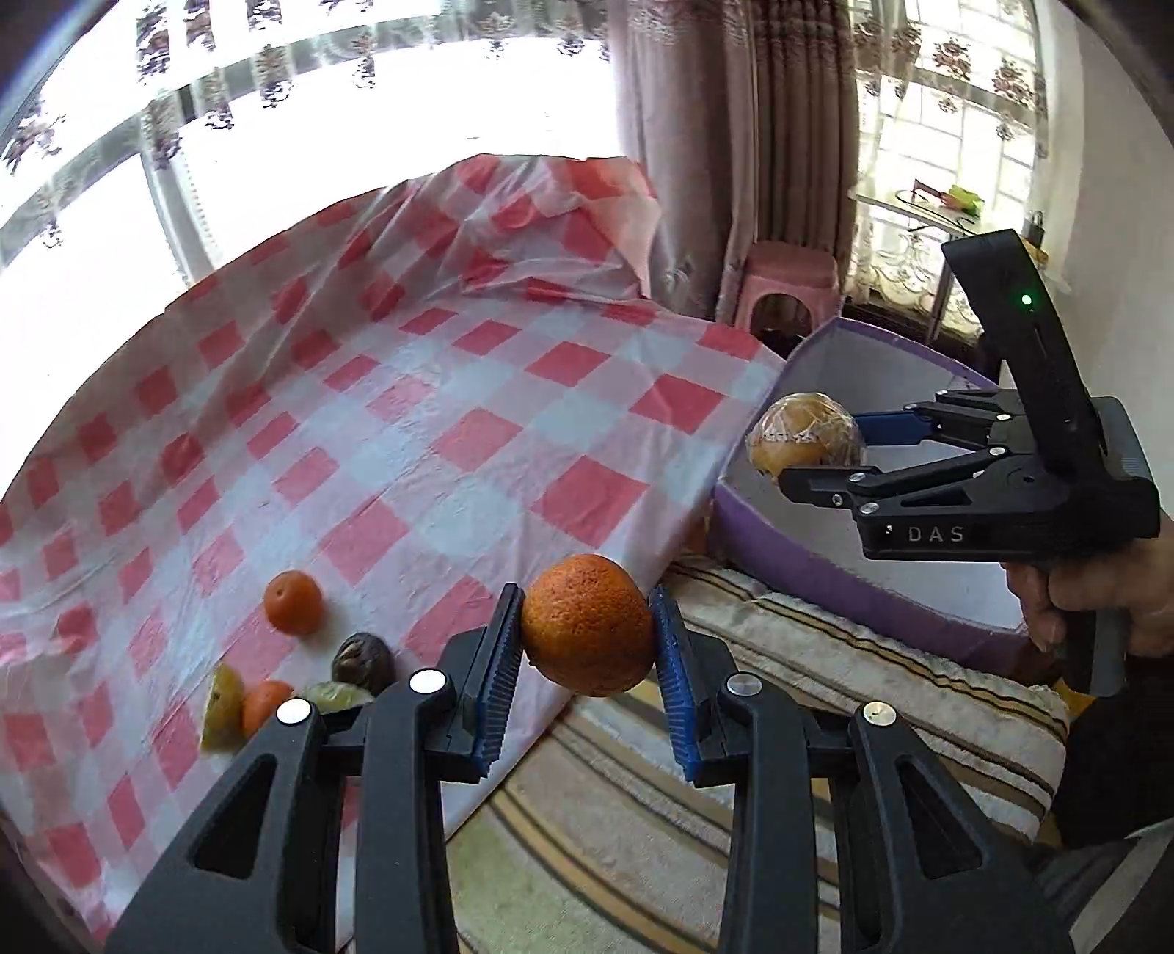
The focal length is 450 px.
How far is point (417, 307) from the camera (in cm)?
52.7
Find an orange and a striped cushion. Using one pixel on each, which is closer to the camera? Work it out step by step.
Orange: pixel (589, 624), depth ≈ 10.2 cm
Striped cushion: pixel (808, 661), depth ≈ 18.9 cm
Comparison: 10.2 < 18.9
Closer: orange
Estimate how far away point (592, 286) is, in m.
0.44
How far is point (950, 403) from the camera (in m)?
0.18
